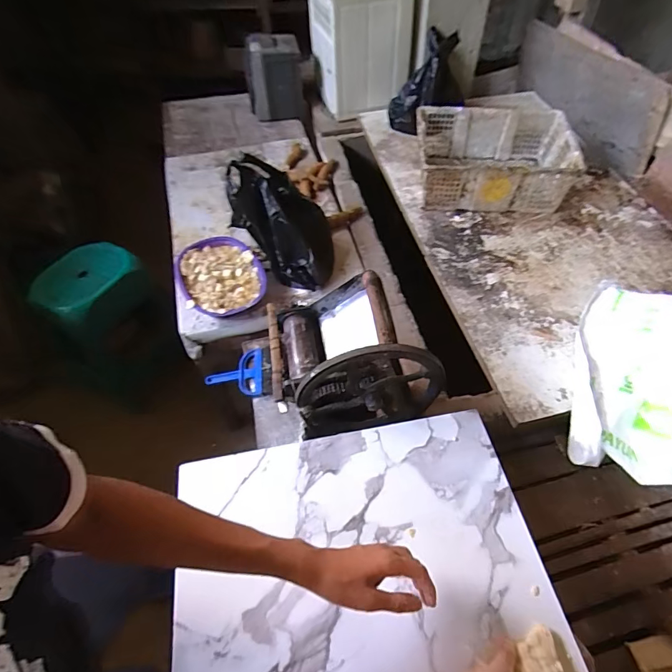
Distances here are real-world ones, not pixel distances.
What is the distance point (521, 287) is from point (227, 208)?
0.936m

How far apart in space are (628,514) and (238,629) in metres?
0.914

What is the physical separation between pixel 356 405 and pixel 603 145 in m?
1.467

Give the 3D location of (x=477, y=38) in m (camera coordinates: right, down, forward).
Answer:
(0.542, -1.123, 1.681)

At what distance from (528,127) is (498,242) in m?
0.494

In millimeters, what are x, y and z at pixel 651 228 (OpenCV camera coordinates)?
(982, -331, 1299)

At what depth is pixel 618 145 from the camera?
1523mm

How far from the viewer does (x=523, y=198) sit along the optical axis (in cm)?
133.0

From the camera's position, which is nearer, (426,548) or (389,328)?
(426,548)

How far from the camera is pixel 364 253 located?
1291 millimetres

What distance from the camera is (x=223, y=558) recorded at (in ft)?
1.360

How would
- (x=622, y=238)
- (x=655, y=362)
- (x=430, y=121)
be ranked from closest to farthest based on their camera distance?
1. (x=655, y=362)
2. (x=622, y=238)
3. (x=430, y=121)

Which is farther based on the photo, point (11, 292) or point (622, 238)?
point (11, 292)

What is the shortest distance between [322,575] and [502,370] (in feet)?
2.391

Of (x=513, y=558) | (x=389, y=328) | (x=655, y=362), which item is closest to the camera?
(x=513, y=558)

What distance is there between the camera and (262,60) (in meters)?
1.686

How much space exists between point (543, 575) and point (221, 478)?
1.577 feet

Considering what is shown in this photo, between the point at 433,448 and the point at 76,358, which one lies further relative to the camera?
the point at 76,358

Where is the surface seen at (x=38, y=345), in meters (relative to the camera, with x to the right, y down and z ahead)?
(-1.166, 0.046, 1.721)

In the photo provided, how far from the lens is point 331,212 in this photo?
1487mm

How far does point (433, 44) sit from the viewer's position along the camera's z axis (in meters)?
1.696

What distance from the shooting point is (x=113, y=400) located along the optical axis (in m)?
1.754

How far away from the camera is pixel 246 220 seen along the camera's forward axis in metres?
1.127
